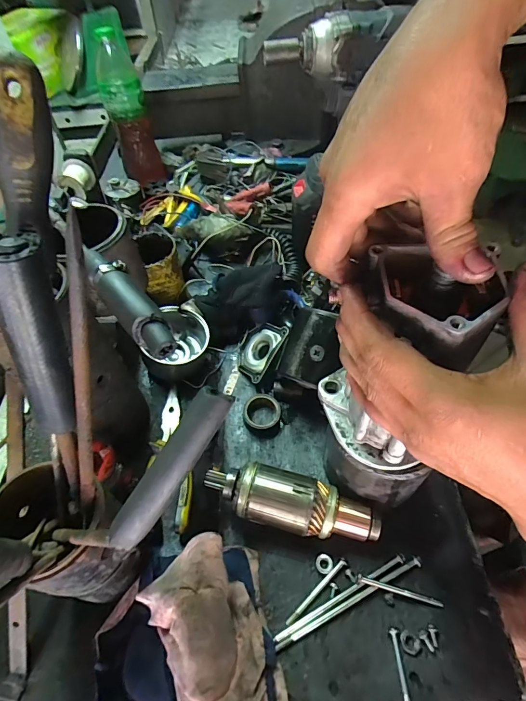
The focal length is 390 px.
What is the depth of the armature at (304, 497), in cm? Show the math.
Edges: (204, 478), (381, 528)
Actual size ≈ 19.5 cm
Apparent size = √((381 - 204)² + (528 - 478)²) = 184 px
Distance from the camera = focal length × actual size / apparent size = 390 × 19.5 / 184 = 41.3 cm
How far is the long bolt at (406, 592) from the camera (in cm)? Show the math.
Edges: (357, 578), (444, 606)
Actual size ≈ 8.8 cm
Apparent size = √((444 - 357)² + (606 - 578)²) = 91 px
Distance from the camera = focal length × actual size / apparent size = 390 × 8.8 / 91 = 37.7 cm
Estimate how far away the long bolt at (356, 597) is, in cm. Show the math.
Edges: (274, 644), (416, 558)
Actual size ≈ 15.9 cm
Apparent size = √((416 - 274)² + (644 - 558)²) = 166 px
Distance from the camera = focal length × actual size / apparent size = 390 × 15.9 / 166 = 37.4 cm
